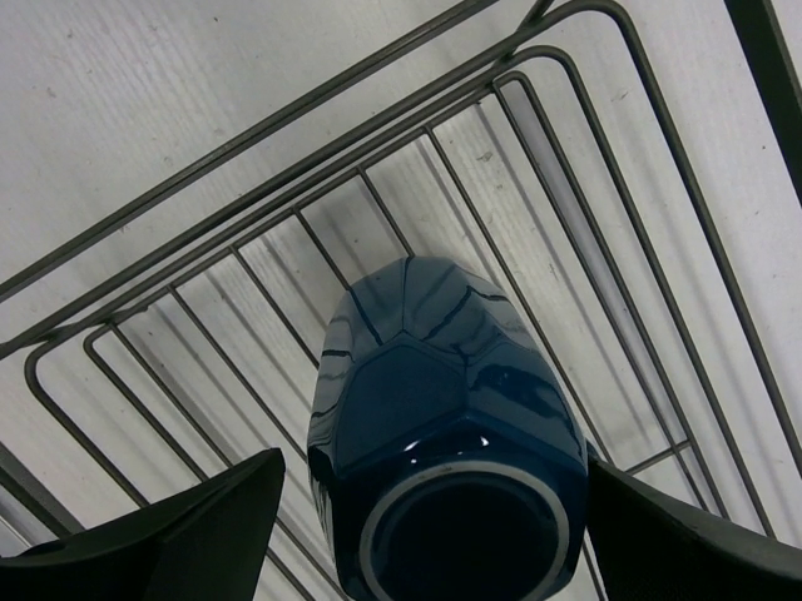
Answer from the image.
Gripper stays still; the dish rack at (273, 237) moves. Left or right in the image to align?
right

one word, left or right: which side of the dish rack at (273, 237) is the blue cup at (449, 451) on in the picture?
right

compared to the blue cup at (449, 451), is the dish rack at (273, 237) closer to or farther from the camera?
farther

